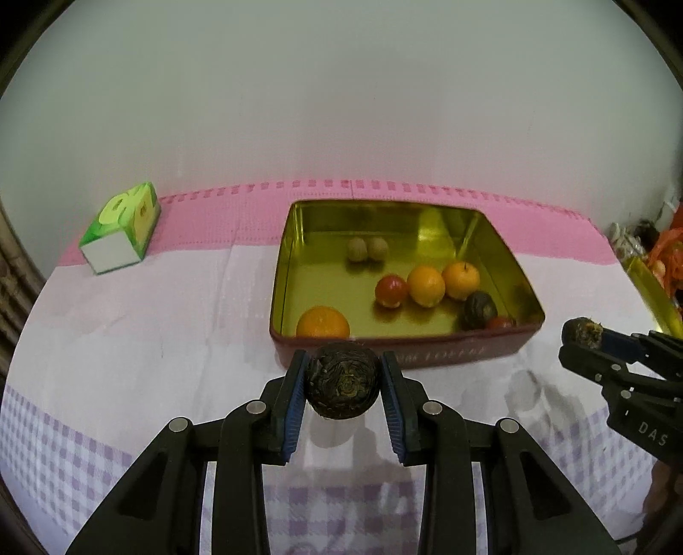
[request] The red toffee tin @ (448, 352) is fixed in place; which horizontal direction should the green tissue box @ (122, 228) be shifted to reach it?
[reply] right
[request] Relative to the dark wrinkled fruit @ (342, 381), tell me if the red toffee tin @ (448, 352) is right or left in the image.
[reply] right
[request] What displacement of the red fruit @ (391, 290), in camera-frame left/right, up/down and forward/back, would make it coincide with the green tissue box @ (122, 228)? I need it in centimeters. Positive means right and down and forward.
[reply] -31.8, -7.7, 0.4
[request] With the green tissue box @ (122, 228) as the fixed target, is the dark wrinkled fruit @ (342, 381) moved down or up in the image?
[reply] up
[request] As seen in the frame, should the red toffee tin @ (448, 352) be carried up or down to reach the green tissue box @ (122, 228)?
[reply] up
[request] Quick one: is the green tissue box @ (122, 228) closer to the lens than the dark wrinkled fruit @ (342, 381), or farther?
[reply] farther
